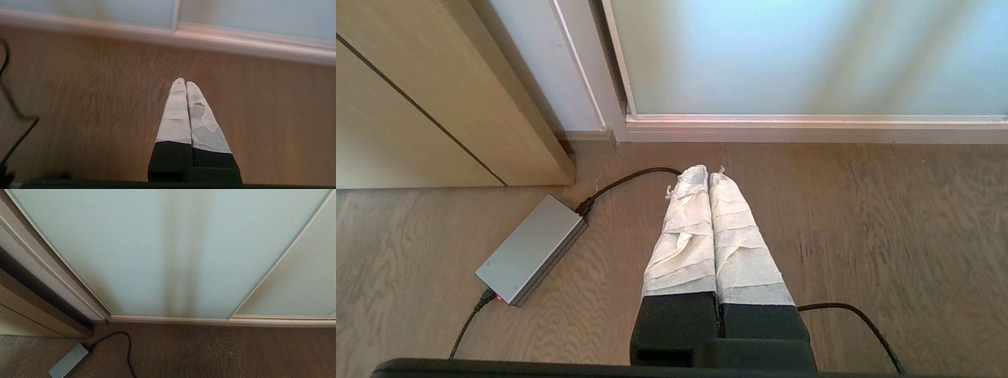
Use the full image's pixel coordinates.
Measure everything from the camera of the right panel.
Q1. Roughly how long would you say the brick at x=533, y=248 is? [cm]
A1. 22.0 cm.

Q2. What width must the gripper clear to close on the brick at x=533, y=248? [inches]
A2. 4.5 in.

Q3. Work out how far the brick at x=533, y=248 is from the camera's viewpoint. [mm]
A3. 699 mm.

